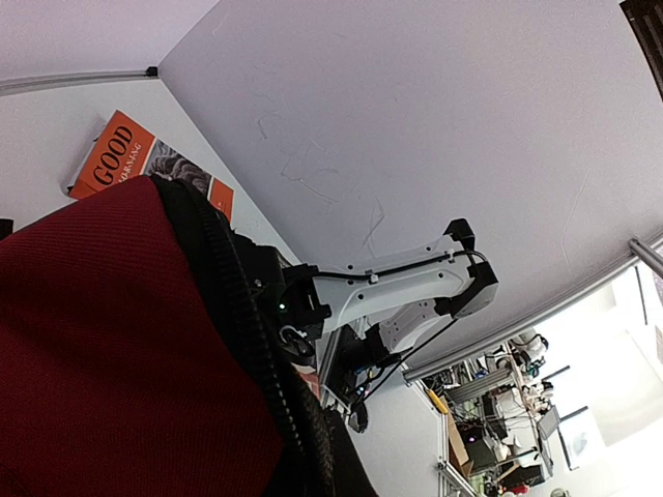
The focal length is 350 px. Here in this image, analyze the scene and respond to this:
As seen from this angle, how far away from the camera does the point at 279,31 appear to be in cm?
65.5

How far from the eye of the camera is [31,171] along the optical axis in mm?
349

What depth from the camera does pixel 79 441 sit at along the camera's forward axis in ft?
0.255

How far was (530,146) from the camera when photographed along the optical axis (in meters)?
0.635

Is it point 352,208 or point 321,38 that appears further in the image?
point 352,208

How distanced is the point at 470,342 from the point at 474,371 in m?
2.895

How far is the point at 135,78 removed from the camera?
660 millimetres

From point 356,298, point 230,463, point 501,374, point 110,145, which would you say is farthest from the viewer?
point 501,374

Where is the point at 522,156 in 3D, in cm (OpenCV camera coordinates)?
(42.2, -17.9, 64.9)

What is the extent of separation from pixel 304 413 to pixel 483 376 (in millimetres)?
3391

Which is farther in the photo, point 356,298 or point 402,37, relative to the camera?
point 402,37

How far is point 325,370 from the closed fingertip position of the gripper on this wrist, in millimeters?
605

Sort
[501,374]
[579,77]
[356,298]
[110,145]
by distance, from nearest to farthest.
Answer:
[356,298], [110,145], [579,77], [501,374]

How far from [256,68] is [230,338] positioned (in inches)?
29.35

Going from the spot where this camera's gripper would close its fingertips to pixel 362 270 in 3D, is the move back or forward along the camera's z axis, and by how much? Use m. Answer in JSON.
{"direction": "forward", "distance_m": 0.274}

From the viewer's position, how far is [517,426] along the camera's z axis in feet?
8.429

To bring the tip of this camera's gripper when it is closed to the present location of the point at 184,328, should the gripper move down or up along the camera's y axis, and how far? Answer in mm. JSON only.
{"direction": "up", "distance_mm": 30}

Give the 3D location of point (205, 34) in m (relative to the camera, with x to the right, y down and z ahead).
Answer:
(-0.267, -0.473, 0.681)

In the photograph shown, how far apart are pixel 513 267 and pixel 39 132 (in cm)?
95.9

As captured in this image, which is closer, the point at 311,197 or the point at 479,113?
the point at 479,113

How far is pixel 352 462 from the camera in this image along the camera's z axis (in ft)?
0.216

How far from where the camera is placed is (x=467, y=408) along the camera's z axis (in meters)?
3.023

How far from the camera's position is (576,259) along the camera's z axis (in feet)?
2.303

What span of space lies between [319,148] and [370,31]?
0.897ft

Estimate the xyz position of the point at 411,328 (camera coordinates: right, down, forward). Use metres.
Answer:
(0.148, 0.145, 0.564)

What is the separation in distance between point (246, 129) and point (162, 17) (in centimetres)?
31.7

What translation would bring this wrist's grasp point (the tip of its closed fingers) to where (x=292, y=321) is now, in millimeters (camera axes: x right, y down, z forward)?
(-29, 24, 236)
